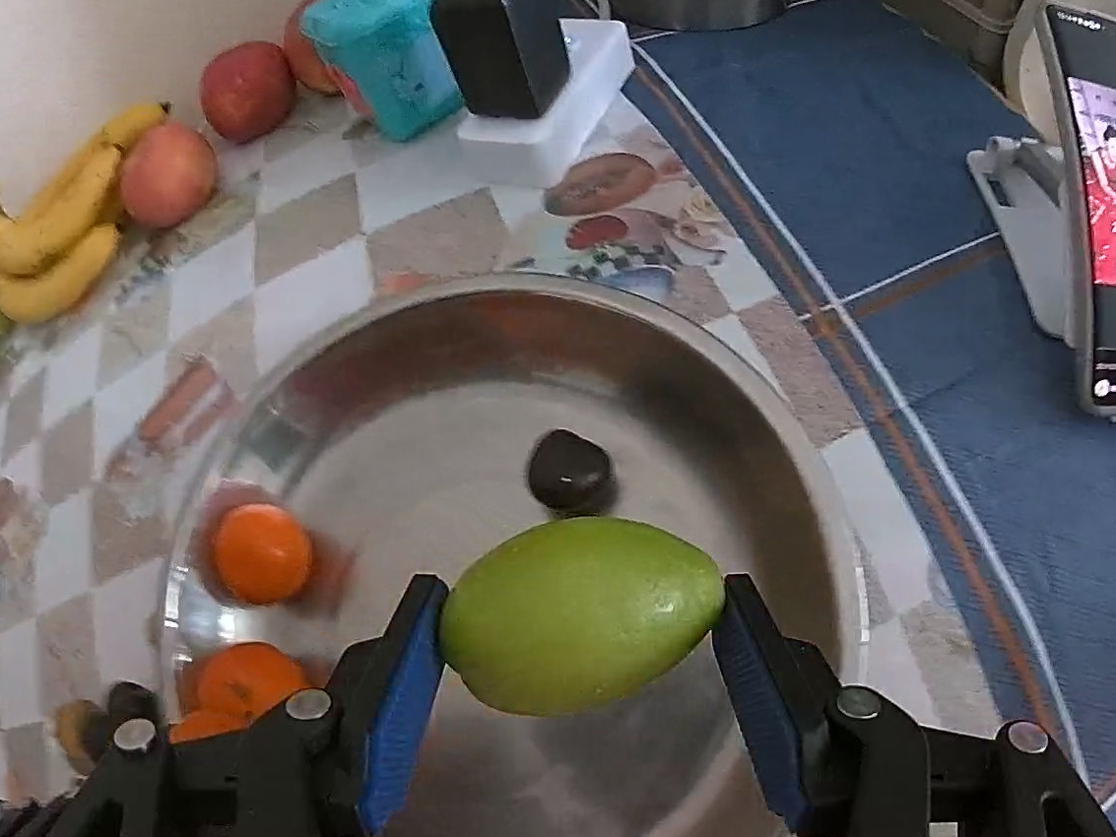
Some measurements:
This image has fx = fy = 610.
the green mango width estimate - 3.6 cm.
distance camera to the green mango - 10.2 cm.
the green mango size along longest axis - 5.2 cm.
